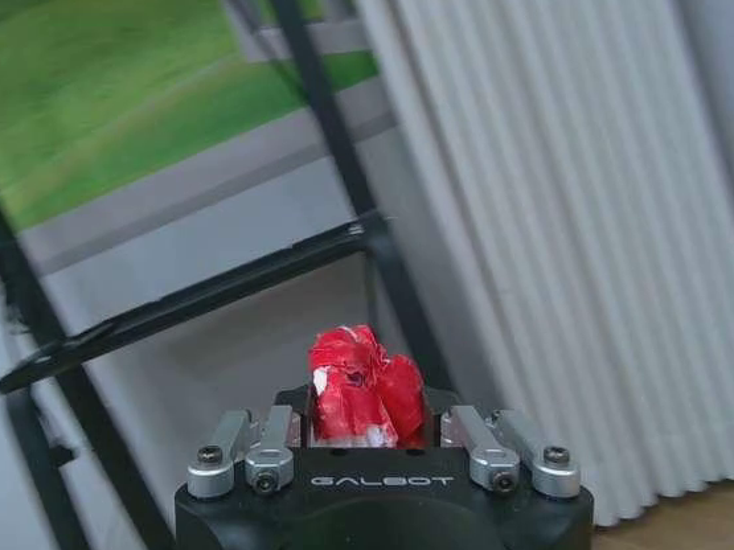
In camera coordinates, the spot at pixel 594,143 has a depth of 27.9 in.
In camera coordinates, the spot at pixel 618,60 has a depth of 27.1 in.
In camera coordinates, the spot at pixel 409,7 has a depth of 26.6 in.
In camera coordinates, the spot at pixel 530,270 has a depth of 29.0 in.
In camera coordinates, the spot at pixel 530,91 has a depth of 27.6 in.
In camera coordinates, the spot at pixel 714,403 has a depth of 30.6 in.
